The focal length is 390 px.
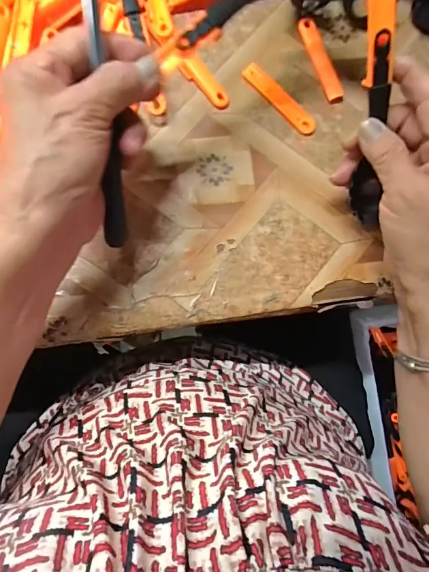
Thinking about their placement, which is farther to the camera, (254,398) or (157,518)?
(254,398)

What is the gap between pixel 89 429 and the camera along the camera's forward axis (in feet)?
0.935

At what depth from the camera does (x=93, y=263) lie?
11.86 inches

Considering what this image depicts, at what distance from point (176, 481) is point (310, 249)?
20.4 cm

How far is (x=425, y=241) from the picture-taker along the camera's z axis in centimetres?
23.7

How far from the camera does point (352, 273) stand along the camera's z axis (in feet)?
1.064

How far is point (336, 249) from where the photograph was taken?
0.325 metres

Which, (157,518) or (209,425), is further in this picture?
(209,425)

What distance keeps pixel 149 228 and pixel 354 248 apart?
0.171m

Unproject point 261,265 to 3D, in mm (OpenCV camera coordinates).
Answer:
(39, -16, 317)

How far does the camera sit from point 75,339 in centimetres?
29.7

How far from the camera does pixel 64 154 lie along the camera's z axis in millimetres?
198

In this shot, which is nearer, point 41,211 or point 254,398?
point 41,211

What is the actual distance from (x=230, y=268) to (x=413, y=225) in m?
0.136

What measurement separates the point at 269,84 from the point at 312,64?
1.69 inches

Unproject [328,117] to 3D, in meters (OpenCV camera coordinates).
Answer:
(0.098, -0.145, 0.332)

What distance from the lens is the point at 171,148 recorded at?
1.039 ft

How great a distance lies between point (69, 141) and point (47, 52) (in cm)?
5.7

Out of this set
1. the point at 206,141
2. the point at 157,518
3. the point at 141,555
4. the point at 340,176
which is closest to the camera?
the point at 141,555

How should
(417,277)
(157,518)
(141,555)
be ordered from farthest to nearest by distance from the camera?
(417,277)
(157,518)
(141,555)

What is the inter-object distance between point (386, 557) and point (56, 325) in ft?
0.820

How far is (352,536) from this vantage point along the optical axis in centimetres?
18.5

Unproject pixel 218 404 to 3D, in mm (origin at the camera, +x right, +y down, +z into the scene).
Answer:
(3, 90, 293)
